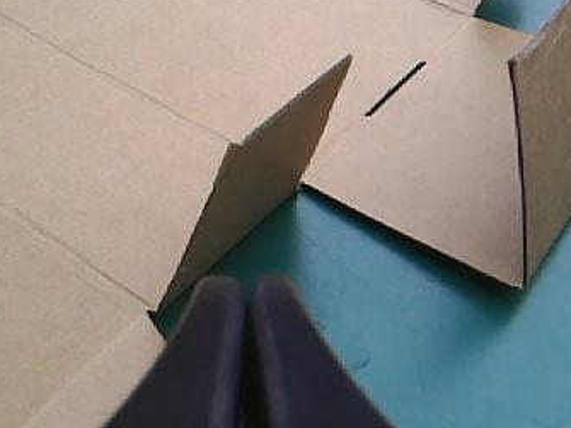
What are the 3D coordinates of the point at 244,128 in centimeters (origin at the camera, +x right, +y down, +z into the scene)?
(-2.0, -4.1, 40.3)

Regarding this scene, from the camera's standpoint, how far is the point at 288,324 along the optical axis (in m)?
0.105

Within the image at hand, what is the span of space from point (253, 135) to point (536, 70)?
0.340ft

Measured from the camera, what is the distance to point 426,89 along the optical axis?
1.431ft

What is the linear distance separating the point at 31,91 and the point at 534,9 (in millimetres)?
296

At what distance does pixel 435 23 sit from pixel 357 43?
53 mm

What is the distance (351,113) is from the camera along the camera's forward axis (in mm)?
417

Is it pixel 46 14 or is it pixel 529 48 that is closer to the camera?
pixel 529 48

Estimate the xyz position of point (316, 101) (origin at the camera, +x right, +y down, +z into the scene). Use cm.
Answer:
(1.2, -4.2, 31.2)

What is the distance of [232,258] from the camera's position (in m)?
0.346

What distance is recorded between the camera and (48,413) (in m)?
0.289

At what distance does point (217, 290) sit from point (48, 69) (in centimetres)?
33.1

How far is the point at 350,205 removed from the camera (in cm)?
37.3

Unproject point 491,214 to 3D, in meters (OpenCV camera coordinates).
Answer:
(0.090, -0.001, 0.379)

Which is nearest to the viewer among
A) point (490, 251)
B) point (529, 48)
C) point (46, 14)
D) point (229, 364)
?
point (229, 364)

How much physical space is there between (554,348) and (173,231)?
15.5 cm

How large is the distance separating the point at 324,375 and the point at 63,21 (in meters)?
0.390

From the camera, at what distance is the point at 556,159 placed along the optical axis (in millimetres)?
341

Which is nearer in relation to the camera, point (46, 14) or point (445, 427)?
point (445, 427)

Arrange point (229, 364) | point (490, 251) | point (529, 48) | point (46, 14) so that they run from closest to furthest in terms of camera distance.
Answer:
point (229, 364)
point (529, 48)
point (490, 251)
point (46, 14)

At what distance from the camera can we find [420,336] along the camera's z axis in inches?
13.01

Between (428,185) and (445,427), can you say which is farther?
(428,185)

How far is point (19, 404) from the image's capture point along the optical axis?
11.41 inches
